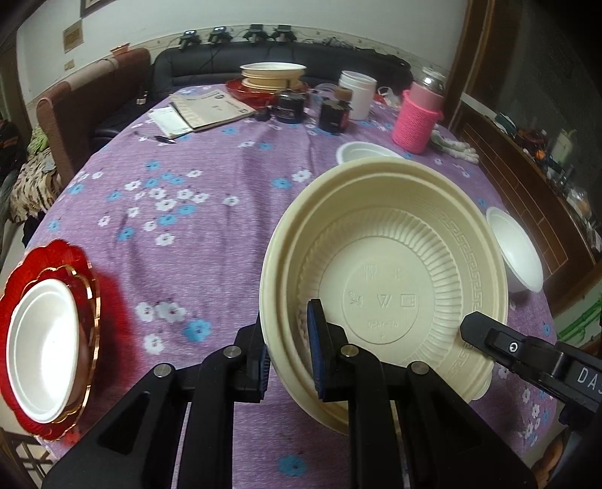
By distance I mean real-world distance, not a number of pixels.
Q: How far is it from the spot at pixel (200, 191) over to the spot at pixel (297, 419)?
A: 26.8 centimeters
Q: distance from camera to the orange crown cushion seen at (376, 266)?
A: Not in the image
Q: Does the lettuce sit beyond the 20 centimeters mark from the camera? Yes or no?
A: Not visible
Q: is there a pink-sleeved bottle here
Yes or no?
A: Yes
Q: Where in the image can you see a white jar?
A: (358, 94)
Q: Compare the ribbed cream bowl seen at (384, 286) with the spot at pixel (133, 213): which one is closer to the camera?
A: The ribbed cream bowl seen at (384, 286)
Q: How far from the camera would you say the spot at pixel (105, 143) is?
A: 89.0 centimeters
